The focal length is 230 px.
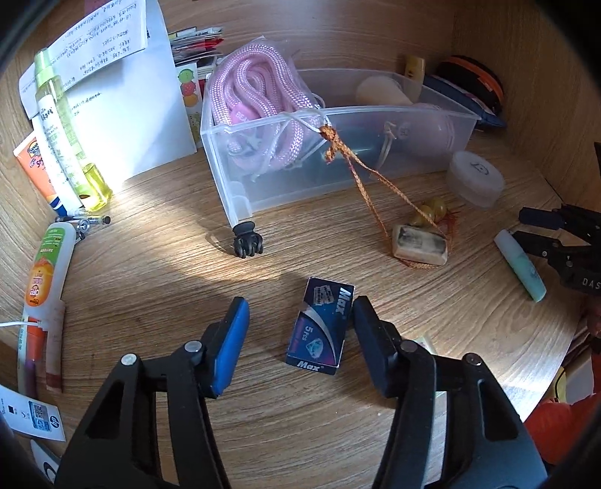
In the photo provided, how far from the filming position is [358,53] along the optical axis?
0.303 m

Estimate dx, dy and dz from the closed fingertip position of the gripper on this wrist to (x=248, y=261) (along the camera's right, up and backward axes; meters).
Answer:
(-0.034, 0.024, -0.018)

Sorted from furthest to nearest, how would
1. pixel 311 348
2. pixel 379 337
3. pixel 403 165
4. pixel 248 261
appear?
pixel 403 165, pixel 248 261, pixel 311 348, pixel 379 337

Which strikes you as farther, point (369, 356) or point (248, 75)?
point (248, 75)

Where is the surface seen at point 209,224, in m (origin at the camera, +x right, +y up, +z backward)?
(-0.072, 0.015, -0.170)

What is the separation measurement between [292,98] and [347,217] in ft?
0.318

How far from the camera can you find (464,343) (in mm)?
107

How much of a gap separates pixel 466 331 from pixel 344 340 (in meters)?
0.081

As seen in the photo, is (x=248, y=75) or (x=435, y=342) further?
(x=248, y=75)

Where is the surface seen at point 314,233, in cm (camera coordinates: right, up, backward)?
(0.9, 0.7, -16.2)

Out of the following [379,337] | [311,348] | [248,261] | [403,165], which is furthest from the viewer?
[403,165]

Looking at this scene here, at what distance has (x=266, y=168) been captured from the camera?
0.465 ft

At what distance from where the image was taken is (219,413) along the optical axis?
9.0cm

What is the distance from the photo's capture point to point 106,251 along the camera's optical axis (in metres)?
0.155

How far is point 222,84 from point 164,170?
129 millimetres

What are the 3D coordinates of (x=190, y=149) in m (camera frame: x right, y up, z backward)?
(-0.132, 0.112, -0.238)

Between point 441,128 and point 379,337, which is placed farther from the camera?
point 441,128

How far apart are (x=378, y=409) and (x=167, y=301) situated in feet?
0.461

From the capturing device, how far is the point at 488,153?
254 millimetres

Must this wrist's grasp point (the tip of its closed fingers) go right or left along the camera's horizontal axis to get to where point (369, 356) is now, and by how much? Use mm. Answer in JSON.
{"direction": "right", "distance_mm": 28}

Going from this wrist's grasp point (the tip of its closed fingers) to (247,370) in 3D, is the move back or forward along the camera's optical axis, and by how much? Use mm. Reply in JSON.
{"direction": "back", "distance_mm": 24}

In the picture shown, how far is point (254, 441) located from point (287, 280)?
9.6 centimetres

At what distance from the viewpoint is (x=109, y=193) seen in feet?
0.662

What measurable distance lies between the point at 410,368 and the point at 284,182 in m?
0.137

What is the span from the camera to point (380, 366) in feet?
0.233

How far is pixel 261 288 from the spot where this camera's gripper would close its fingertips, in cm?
2.5

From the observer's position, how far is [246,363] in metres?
0.109
